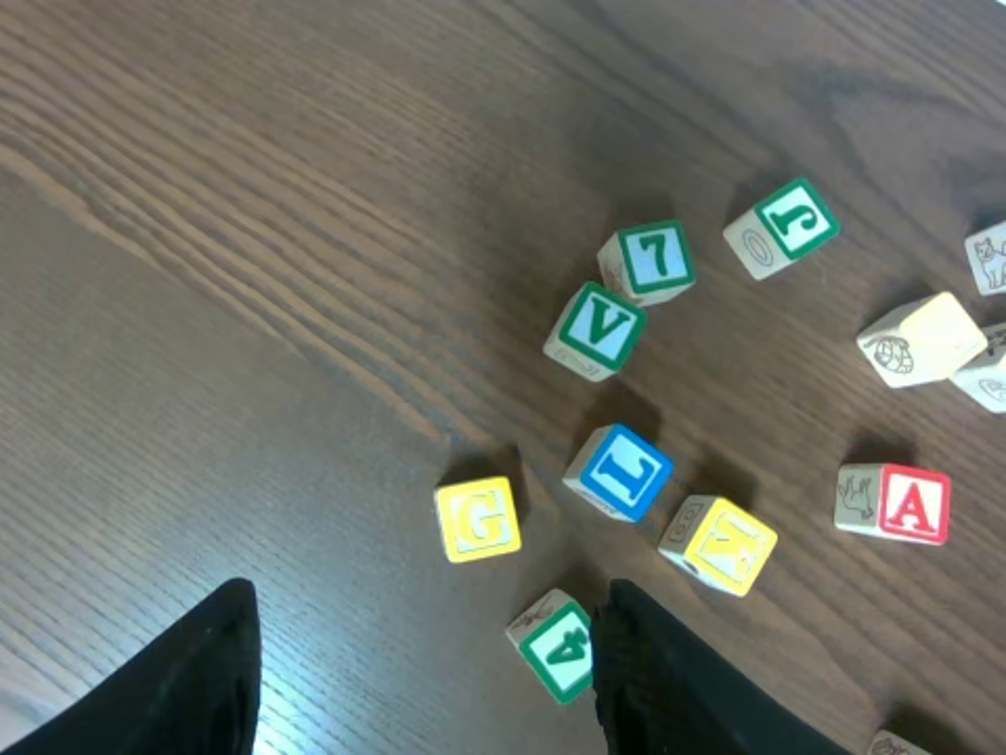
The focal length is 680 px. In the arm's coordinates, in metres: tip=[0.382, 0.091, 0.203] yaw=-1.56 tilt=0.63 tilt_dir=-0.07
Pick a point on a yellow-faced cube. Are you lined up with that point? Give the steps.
Yellow-faced cube: at (474, 504)
Going straight down, the gripper lands at: (391, 536)
Error right in the picture ~ 0.032 m
Error up in the picture ~ 0.015 m
Picture right, in the arm's axes = (cos(yaw), sin(yaw)) = (cos(-1.56), sin(-1.56)) = (0.011, -1.000)
Picture up, in the arm's axes = (-sin(yaw), cos(yaw)) = (1.000, 0.011)
Move = error right * picture right + error up * picture up = 0.032 * (0.011, -1.000) + 0.015 * (1.000, 0.011) = (0.015, -0.032) m
New position = tip + move = (0.382, 0.091) + (0.015, -0.032) = (0.397, 0.059) m
Distance to move = sqrt(0.015**2 + (-0.032)**2) = 0.035 m
Lined up (within 0.02 m)? 0.035 >= 0.02, so no
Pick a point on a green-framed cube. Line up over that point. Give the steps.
Green-framed cube: at (648, 269)
Going straight down, the gripper lands at: (391, 536)
Error right in the picture ~ 0.107 m
Error up in the picture ~ 0.115 m
Picture right, in the arm's axes = (cos(yaw), sin(yaw)) = (cos(-1.56), sin(-1.56)) = (0.011, -1.000)
Picture up, in the arm's axes = (-sin(yaw), cos(yaw)) = (1.000, 0.011)
Move = error right * picture right + error up * picture up = 0.107 * (0.011, -1.000) + 0.115 * (1.000, 0.011) = (0.116, -0.106) m
New position = tip + move = (0.382, 0.091) + (0.116, -0.106) = (0.498, -0.015) m
Distance to move = sqrt(0.116**2 + (-0.106)**2) = 0.157 m
Lined up to begin with (within 0.02 m)? 0.157 >= 0.02, so no
